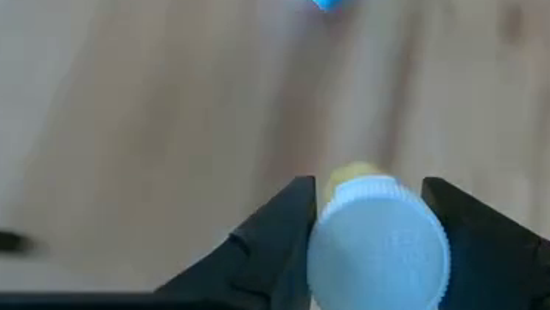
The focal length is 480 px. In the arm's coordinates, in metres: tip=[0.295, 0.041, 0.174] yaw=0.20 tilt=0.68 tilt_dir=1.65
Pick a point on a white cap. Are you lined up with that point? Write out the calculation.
White cap: pixel (378, 257)
Where the gripper would land if it went straight down: (378, 201)
Offset right in the picture ~ -0.005 m
Offset up in the picture ~ -0.013 m
Picture right, in the arm's axes = (cos(yaw), sin(yaw)) = (cos(0.20), sin(0.20)) = (0.980, 0.199)
Picture up, in the arm's axes = (-sin(yaw), cos(yaw)) = (-0.199, 0.980)
Move = offset right * picture right + offset up * picture up = -0.005 * (0.980, 0.199) + (-0.013) * (-0.199, 0.980) = (-0.002, -0.014) m
New position = tip + move = (0.295, 0.041) + (-0.002, -0.014) = (0.293, 0.027) m
Distance to move = sqrt((-0.002)**2 + (-0.014)**2) = 0.014 m
Lined up (within 0.02 m)? 0.014 < 0.02, so yes
